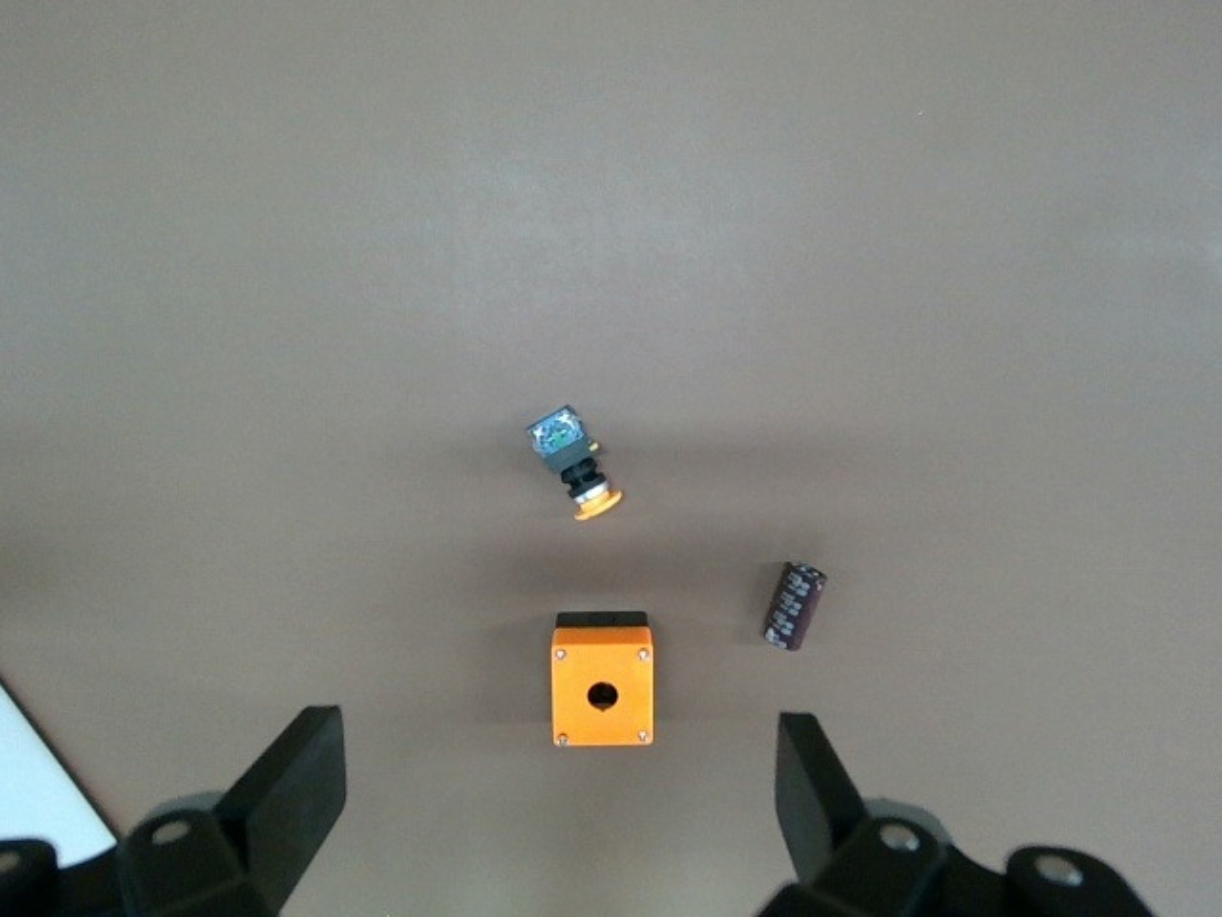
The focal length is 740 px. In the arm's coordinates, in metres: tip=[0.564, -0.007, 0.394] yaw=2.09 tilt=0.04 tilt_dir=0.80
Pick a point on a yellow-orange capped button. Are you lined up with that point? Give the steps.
Yellow-orange capped button: at (577, 465)
Going straight down, the gripper lands at: (590, 466)
Gap right in the image ≈ -0.010 m
Gap up in the image ≈ 0.001 m
Image right, in the arm's axes = (cos(yaw), sin(yaw)) = (cos(2.09), sin(2.09)) = (-0.496, 0.868)
Image up, in the arm's axes = (-sin(yaw), cos(yaw)) = (-0.868, -0.496)
Move = gap right × image right + gap up × image up = -0.010 × (-0.496, 0.868) + 0.001 × (-0.868, -0.496) = (0.004, -0.009) m
New position = tip + move = (0.564, -0.007) + (0.004, -0.009) = (0.568, -0.016) m
Length of the move = √(0.004² + (-0.009)²) = 0.010 m
Lined up (within 0.02 m)? 0.010 < 0.02, so yes
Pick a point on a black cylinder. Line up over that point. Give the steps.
Black cylinder: at (795, 604)
Going straight down, the gripper lands at: (590, 466)
Gap right in the image ≈ 0.151 m
Gap up in the image ≈ -0.108 m
Image right, in the arm's axes = (cos(yaw), sin(yaw)) = (cos(2.09), sin(2.09)) = (-0.496, 0.868)
Image up, in the arm's axes = (-sin(yaw), cos(yaw)) = (-0.868, -0.496)
Move = gap right × image right + gap up × image up = 0.151 × (-0.496, 0.868) + (-0.108) × (-0.868, -0.496) = (0.019, 0.185) m
New position = tip + move = (0.564, -0.007) + (0.019, 0.185) = (0.583, 0.178) m
Length of the move = √(0.019² + 0.185²) = 0.186 m
Lined up before moving (within 0.02 m)? 0.186 ≥ 0.02, so no
